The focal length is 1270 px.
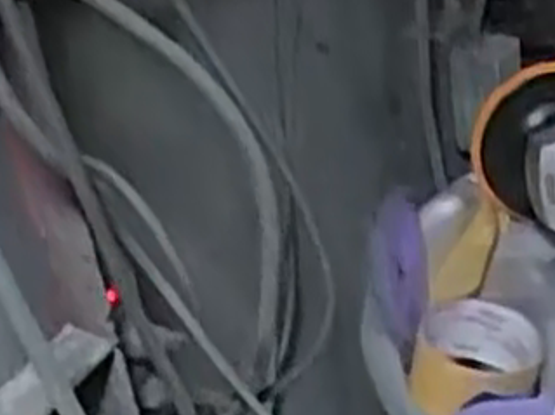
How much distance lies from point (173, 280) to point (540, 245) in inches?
12.58

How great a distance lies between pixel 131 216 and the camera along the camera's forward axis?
0.657 meters

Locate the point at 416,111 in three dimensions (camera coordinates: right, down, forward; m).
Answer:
(0.122, -0.083, 1.113)

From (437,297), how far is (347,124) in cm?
26.5

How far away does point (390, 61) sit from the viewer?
106.7 cm

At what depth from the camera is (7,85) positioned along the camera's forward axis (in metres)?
0.544

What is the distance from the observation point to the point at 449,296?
0.839 metres

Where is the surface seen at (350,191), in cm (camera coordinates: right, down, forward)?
(6.1, -1.3, 106.1)

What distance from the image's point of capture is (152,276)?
67.8 cm

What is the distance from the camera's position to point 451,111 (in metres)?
1.120

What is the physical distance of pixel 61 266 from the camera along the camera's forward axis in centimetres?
64.7

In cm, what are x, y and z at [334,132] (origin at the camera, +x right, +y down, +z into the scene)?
(4.8, -6.1, 105.2)

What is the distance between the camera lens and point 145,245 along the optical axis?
2.191ft

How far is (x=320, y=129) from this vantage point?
1034 mm
